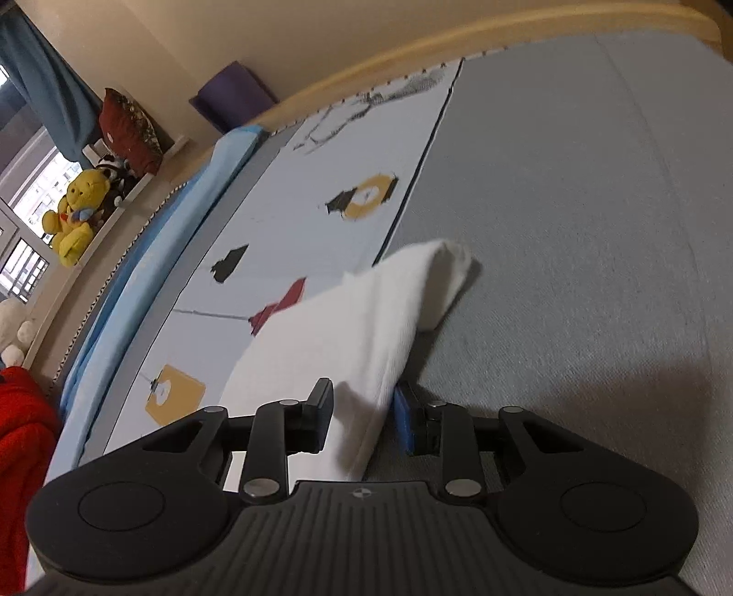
[INFO] the bed at pixel (572, 229) camera range: 164 millimeters
